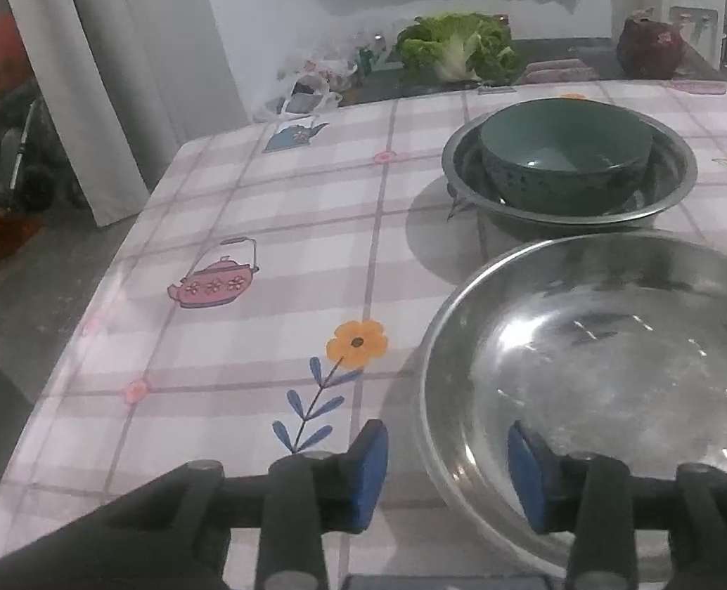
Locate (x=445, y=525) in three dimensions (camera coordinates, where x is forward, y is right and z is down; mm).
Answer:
(212, 33, 101)

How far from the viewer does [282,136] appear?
548 millimetres

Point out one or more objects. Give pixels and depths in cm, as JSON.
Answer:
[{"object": "wide steel plate", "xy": [626, 365], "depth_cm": 24.2}, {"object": "grey curtain", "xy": [112, 7], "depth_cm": 131.3}, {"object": "green bowl", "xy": [562, 154], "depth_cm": 34.3}, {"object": "dark red pot", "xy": [650, 46], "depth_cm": 56.4}, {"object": "steel bowl", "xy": [675, 182], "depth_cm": 27.9}]

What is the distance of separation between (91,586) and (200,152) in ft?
1.89

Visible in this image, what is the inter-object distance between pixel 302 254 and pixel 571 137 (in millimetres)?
211

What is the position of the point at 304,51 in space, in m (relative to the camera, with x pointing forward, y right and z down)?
(2.025, -0.276, -1.012)

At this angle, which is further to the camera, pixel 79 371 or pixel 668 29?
pixel 668 29

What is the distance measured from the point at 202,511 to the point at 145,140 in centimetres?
173.9

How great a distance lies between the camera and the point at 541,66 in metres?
0.70

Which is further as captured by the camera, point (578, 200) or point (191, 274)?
point (191, 274)

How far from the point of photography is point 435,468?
0.20 metres

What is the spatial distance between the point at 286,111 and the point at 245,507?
74.18 inches

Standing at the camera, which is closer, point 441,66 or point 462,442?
point 462,442

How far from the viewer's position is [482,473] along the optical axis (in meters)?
0.21

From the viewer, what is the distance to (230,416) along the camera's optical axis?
286mm

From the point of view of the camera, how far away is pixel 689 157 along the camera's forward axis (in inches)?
11.36

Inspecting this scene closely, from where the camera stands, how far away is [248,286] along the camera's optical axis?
368mm

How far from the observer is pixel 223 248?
16.20 inches
